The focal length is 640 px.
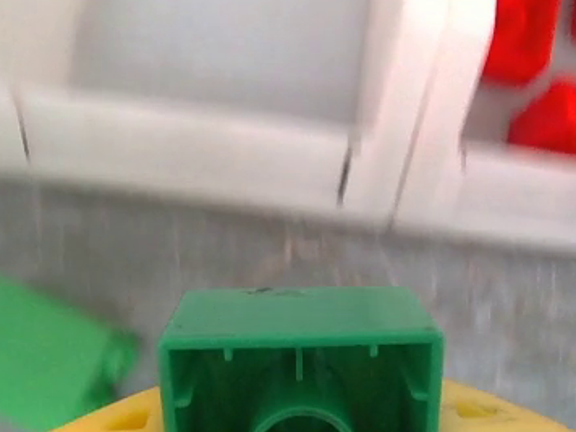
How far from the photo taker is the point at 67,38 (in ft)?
0.695

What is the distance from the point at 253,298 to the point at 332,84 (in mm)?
146

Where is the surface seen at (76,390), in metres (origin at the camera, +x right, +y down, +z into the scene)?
(-0.056, 0.046, 0.172)

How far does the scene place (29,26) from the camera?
7.10 inches

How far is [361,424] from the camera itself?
82 mm

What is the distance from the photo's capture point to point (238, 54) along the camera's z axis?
221 millimetres

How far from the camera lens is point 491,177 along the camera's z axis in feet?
0.564

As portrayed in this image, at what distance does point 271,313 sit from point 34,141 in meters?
0.121

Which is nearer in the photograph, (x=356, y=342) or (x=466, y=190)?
(x=356, y=342)

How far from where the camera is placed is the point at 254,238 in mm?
212

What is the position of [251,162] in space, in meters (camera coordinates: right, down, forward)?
(-0.010, -0.015, 0.175)

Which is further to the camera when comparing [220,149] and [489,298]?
[489,298]

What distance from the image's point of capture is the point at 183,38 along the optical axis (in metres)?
0.221

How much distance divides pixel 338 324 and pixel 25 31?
145 millimetres

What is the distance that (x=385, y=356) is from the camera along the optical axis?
0.080 meters

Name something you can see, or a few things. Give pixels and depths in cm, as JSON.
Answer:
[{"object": "loose brick", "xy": [34, 353], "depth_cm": 17.3}]

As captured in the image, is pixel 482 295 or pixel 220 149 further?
pixel 482 295

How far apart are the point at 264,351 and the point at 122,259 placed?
0.138 meters
